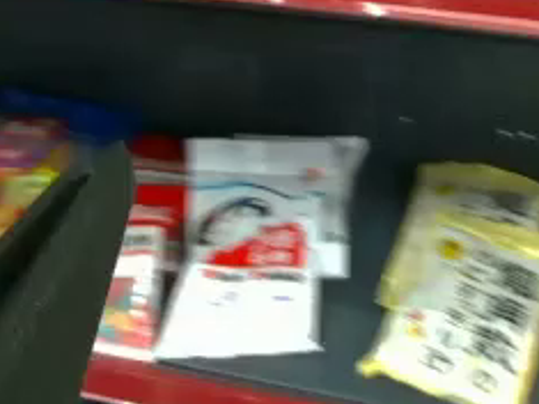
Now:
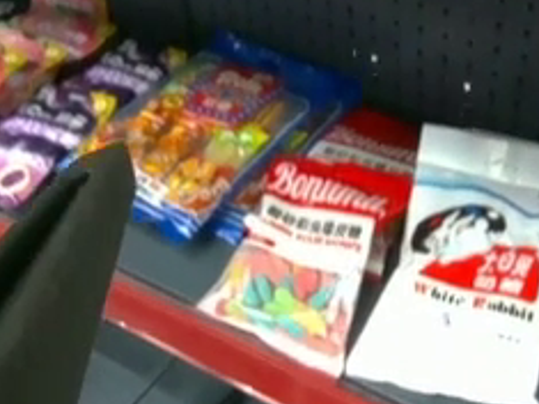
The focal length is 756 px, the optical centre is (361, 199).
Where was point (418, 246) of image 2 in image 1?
[201, 241]
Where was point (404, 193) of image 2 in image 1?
[184, 200]
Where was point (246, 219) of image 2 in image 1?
hidden
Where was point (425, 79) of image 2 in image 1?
[191, 99]
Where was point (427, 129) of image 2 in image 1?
[198, 143]
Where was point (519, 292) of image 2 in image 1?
[289, 261]
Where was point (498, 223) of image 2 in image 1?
[265, 209]
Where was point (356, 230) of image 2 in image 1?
[144, 238]
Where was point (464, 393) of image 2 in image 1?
[259, 350]
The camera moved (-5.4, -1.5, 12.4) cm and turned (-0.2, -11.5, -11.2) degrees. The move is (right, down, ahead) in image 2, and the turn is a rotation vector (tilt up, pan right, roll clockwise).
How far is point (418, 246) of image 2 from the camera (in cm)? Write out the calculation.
Match in image 1: (201, 241)
Lens distortion: small
With the camera's turn undone = (201, 241) rotated by (0.2, 11.5, 11.2) degrees = (349, 221)
Parallax in x = 349 - 418 = -69 px
Pixels from centre = 349 - 361 = -12 px
Depth = (focal length * move right - pixels from centre * move ahead) / parallax = (756 * (-5.4) - (-12) * 12.4) / (-69) = (-4082.4 - (-148.8)) / (-69) = -3933.6 / (-69) = 57.0 cm
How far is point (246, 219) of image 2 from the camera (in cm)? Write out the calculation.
Match in image 1: hidden, so can't triangulate
Estimated depth ≈ 65.2 cm
